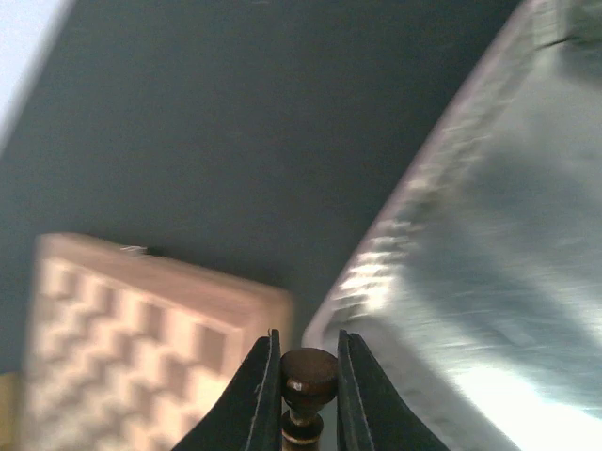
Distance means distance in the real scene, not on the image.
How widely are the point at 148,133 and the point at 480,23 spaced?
256mm

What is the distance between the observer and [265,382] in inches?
2.65

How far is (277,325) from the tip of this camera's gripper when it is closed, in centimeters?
13.4

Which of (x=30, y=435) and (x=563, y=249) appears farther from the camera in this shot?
(x=30, y=435)

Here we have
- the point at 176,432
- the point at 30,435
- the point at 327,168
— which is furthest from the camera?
the point at 30,435

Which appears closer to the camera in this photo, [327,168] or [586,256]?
[586,256]

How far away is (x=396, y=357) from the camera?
18.9 cm

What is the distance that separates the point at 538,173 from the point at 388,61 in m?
0.095

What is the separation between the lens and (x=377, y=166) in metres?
0.199

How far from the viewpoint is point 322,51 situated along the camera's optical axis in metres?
0.221

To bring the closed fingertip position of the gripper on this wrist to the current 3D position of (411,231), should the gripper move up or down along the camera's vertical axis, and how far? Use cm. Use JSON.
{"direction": "up", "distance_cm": 3.1}

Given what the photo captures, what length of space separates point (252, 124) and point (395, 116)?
0.099m

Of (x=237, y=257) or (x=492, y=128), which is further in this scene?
(x=237, y=257)

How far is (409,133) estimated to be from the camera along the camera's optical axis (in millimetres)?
190

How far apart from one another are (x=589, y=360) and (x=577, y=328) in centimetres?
1.3

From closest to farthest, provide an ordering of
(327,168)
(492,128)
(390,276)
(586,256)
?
(586,256)
(492,128)
(390,276)
(327,168)

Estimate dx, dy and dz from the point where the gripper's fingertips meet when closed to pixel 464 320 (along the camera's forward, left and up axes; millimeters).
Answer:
(77, -76, -11)

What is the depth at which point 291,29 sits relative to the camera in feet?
0.770

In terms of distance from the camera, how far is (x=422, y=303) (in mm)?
183

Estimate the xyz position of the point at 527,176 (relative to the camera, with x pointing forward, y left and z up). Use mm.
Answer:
(160, -101, 22)

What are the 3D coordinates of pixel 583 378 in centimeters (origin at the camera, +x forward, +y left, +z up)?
(14.7, -11.6, -6.1)

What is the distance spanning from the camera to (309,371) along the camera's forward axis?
0.086 metres

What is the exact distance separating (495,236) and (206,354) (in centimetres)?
17.8

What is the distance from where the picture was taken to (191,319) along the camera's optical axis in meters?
0.240

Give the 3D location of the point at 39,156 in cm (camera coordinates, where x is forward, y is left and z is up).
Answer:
(43.0, 30.5, 8.3)

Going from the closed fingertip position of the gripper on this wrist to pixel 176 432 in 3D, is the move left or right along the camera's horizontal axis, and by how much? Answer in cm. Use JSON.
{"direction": "left", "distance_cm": 8.3}

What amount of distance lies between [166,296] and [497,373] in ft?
0.664
